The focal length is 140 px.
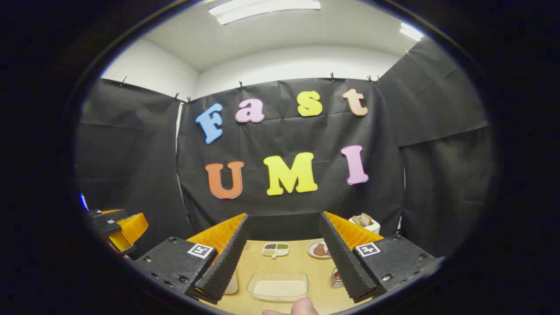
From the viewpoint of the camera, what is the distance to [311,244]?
65.8 cm

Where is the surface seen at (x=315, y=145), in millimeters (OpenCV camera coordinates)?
(234, -112, 951)

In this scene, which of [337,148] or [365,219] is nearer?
[365,219]

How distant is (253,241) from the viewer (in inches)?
30.95

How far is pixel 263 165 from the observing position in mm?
965

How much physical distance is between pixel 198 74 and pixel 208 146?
5.199 feet

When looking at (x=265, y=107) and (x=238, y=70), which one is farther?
(x=238, y=70)

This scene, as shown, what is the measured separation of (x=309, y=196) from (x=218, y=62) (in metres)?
2.248

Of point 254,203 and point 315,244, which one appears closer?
point 315,244

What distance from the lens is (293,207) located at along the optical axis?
0.904 metres

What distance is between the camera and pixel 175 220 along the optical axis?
0.754m

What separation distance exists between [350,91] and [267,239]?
1.495 m

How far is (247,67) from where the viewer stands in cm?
133.7

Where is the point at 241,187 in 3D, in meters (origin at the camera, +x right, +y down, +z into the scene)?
(-0.280, 0.215, 0.949)

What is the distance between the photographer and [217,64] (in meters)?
1.426

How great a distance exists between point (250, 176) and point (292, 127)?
0.492 meters

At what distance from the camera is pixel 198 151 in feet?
3.020
